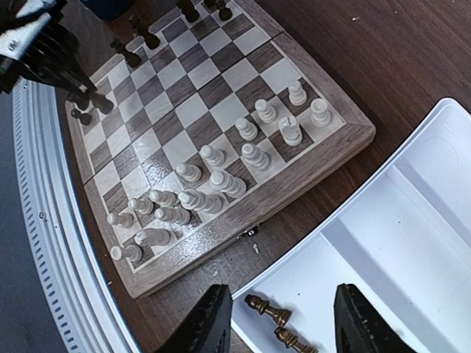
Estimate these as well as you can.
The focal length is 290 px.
- Where does the white two-compartment tray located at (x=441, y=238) sit laterally compared with the fingertips?
1. right by 145 mm
2. left by 145 mm
- 1.
- Along the tool's pointing axis, how far past the tip is the round-headed dark chessman located at (x=86, y=118)?
1. 231 mm
2. 120 mm
- 1.
- Figure out whether the round-headed dark chessman located at (x=86, y=118) lies left or right of the hand.
1. left
2. right
- 1.
- What forward advance puts the fingertips level with the white two-compartment tray?
1. 111 mm
2. 69 mm
3. 42 mm
- 1.
